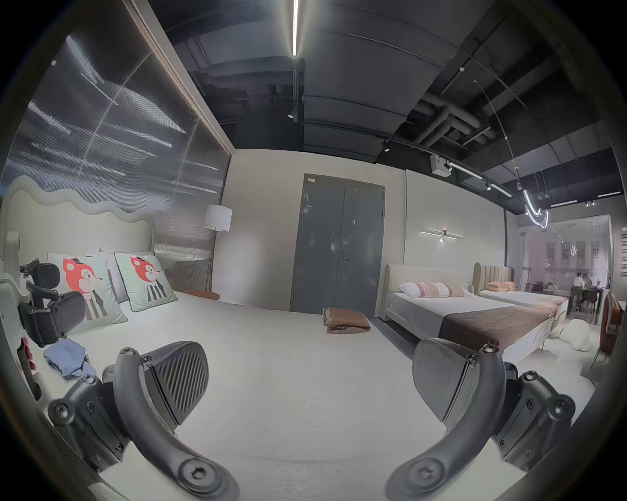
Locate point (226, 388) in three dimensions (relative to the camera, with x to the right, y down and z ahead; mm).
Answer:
(-267, 422, 426)

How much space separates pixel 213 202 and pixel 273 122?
1.95 metres

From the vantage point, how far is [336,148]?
113.43 inches

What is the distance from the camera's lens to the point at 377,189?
122.67 inches

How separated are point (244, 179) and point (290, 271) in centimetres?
179.9

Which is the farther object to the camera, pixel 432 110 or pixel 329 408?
pixel 432 110

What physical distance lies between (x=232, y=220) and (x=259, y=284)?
1.18 m

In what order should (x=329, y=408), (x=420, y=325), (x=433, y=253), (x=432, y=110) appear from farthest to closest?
1. (x=433, y=253)
2. (x=432, y=110)
3. (x=420, y=325)
4. (x=329, y=408)

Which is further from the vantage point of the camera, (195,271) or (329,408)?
(195,271)

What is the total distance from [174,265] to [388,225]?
130.62 inches

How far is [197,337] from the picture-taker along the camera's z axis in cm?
69.4

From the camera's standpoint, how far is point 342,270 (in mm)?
3041

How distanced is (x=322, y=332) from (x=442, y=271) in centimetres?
305.9

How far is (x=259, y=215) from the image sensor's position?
2956 millimetres

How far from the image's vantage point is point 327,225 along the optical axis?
3043mm

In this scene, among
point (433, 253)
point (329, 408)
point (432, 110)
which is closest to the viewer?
point (329, 408)

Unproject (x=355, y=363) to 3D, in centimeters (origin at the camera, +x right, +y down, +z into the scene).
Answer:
(17.8, 47.9, 68.7)

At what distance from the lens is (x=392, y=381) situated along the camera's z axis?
0.55 m

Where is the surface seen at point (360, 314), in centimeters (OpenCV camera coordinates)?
(33.8, 45.7, 126.8)

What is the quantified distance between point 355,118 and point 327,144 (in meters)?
0.83

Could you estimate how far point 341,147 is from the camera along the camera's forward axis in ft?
9.28

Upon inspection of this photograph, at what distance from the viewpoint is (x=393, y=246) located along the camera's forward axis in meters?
3.10

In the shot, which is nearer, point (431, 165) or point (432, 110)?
point (432, 110)
